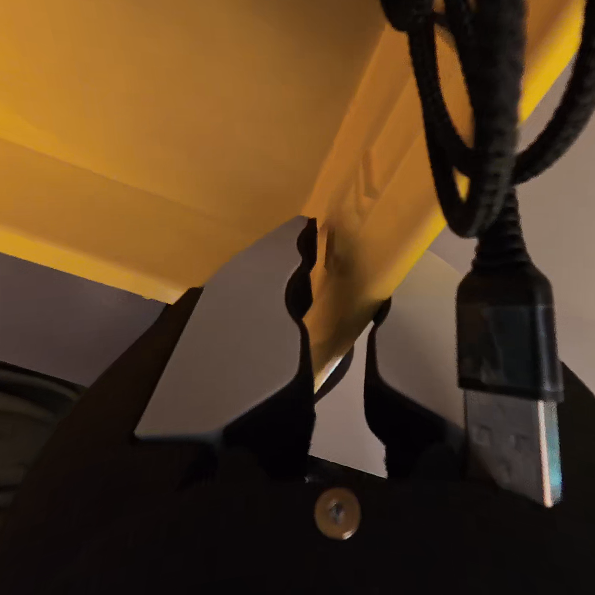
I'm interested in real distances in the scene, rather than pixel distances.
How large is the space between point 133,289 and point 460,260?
165mm

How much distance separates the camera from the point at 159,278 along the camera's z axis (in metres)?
0.18

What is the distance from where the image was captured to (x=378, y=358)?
0.08 metres

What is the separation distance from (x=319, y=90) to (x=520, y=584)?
0.16 meters

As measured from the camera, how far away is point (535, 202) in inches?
6.79

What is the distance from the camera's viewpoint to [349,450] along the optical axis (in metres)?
0.39

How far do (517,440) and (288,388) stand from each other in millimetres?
39

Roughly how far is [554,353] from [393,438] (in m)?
0.04

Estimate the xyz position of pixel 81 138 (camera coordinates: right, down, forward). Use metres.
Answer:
(-0.098, -0.075, 0.183)

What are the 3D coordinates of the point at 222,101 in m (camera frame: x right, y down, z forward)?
(-0.031, -0.084, 0.159)

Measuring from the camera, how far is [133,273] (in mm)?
183

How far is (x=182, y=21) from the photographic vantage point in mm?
139

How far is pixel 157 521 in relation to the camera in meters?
0.06

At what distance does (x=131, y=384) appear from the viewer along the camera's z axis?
79 mm

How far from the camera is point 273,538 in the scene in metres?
0.05

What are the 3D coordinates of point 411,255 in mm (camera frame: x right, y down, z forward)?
(26, -10, 84)
